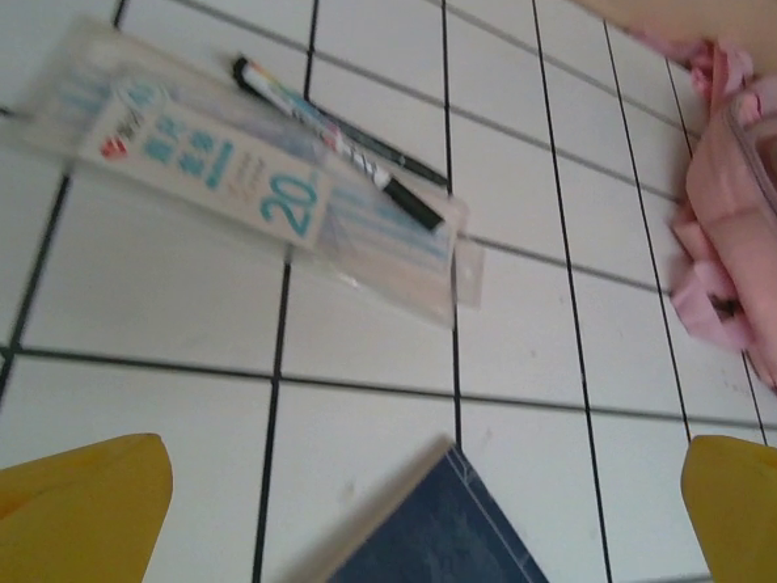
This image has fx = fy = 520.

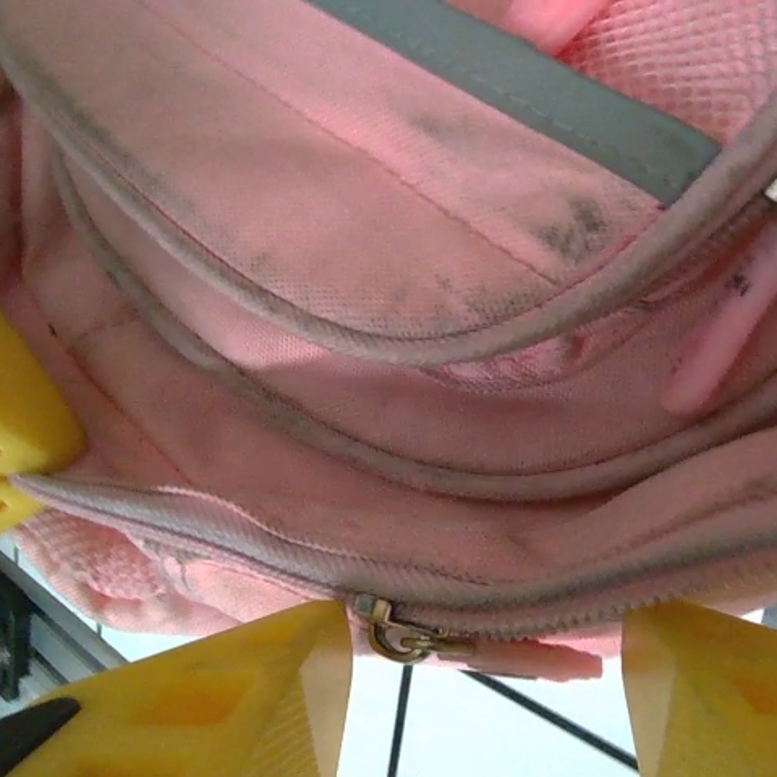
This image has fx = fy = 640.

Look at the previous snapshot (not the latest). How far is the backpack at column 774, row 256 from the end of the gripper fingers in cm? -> 42.7 centimeters
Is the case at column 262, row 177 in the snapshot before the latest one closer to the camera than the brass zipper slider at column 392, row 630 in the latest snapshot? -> no
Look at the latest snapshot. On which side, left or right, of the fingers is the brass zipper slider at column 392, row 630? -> left
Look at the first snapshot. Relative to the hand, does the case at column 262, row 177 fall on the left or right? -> left
